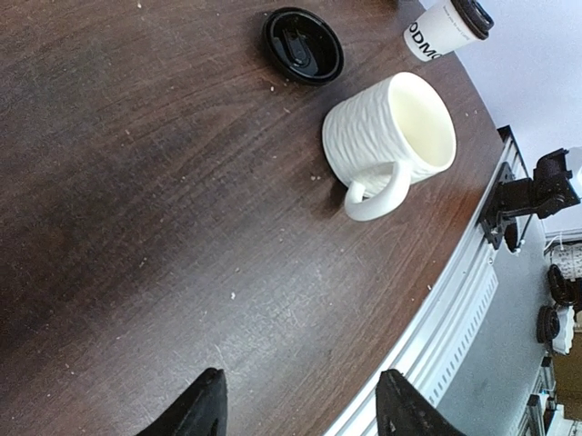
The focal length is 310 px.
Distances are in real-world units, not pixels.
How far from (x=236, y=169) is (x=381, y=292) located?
7.04 inches

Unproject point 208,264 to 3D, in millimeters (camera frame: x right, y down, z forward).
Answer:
(-65, 27, 211)

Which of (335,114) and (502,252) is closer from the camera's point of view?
(335,114)

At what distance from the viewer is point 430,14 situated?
0.334 metres

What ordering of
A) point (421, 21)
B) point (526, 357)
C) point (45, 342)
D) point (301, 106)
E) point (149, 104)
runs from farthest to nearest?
point (526, 357) > point (421, 21) > point (301, 106) > point (149, 104) > point (45, 342)

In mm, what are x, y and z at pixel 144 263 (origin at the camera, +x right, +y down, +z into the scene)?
(-105, 25, 188)

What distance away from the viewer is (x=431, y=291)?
330 millimetres

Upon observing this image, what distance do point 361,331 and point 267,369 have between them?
3.84 inches

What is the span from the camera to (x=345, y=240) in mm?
275

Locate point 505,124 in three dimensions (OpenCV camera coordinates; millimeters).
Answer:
(463, -231, 557)

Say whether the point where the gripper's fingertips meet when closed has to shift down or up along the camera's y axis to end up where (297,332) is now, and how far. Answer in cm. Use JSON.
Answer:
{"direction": "down", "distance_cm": 3.3}

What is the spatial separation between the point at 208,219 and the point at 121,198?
65 millimetres

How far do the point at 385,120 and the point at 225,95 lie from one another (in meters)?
0.130

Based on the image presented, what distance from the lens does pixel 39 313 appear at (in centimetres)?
14.5

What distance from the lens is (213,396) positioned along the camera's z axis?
0.083m

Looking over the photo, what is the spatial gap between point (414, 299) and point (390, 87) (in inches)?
8.62

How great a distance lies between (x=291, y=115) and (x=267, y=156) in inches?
1.95

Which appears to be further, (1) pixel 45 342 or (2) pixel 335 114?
(2) pixel 335 114

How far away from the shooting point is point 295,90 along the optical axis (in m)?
0.270

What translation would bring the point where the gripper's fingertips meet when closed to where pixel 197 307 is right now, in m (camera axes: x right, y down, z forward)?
(-0.073, 0.003, 0.109)

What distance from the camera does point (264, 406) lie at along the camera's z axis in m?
0.214

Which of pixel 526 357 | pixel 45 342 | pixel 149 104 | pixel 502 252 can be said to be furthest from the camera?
pixel 526 357

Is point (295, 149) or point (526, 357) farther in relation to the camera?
point (526, 357)

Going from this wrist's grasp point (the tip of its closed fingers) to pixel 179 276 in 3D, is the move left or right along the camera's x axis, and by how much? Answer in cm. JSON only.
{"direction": "left", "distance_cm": 8.4}

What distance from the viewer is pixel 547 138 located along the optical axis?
50.1cm

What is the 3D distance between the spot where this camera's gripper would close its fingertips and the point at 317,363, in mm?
164

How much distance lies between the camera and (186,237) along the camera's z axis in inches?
8.09
